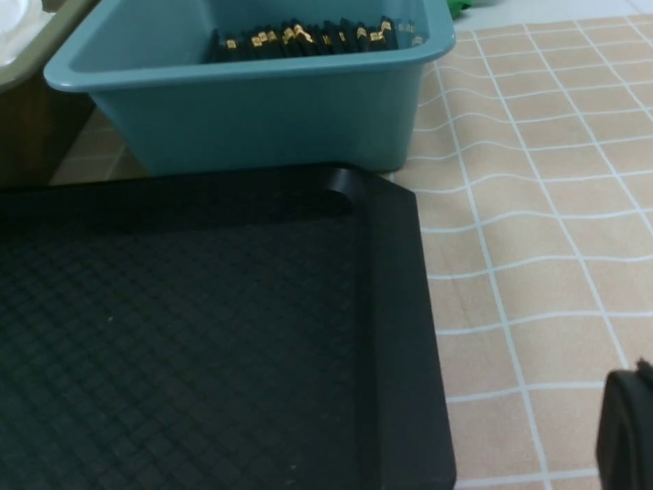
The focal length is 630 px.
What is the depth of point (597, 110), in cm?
46.6
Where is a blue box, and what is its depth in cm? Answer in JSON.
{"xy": [319, 109], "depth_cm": 36.5}
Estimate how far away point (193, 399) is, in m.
0.280
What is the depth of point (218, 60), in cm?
54.6
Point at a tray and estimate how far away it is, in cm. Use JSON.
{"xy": [202, 348], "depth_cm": 30.3}
